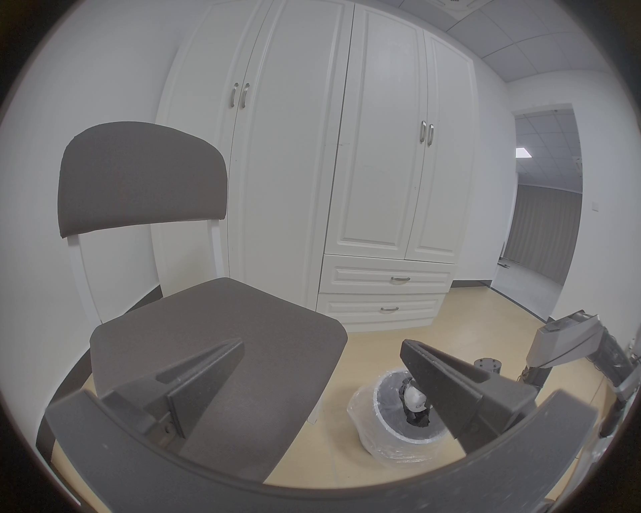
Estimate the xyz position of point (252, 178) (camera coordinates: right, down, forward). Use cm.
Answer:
(-25.2, -29.5, 58.9)

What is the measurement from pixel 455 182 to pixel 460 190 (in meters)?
0.061

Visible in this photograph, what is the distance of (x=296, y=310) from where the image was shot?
0.345 m

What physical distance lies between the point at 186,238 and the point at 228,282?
1.364 feet

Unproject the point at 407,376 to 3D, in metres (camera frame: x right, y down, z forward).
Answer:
(0.262, 0.360, 0.418)

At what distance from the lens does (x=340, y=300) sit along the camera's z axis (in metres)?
0.815

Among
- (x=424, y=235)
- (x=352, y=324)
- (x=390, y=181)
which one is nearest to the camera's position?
(x=390, y=181)

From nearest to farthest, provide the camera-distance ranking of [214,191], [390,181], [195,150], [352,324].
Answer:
[195,150] → [214,191] → [390,181] → [352,324]

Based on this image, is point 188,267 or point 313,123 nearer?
point 313,123

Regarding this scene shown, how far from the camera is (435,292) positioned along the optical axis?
2.887ft

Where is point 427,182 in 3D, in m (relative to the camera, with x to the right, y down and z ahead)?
(0.492, -0.343, 0.677)

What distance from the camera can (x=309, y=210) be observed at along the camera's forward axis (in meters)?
0.659

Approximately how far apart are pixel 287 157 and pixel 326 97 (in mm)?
291

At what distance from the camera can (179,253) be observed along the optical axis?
63.3 centimetres

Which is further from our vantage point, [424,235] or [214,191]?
[424,235]

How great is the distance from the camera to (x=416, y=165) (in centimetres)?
64.6

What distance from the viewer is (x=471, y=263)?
157.2cm

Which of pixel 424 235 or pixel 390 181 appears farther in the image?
pixel 424 235

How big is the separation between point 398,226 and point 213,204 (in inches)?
27.97

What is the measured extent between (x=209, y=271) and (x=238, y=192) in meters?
0.366

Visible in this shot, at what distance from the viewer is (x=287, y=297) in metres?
0.771

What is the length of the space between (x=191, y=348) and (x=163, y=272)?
0.720 meters

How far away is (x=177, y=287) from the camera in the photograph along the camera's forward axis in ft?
2.233
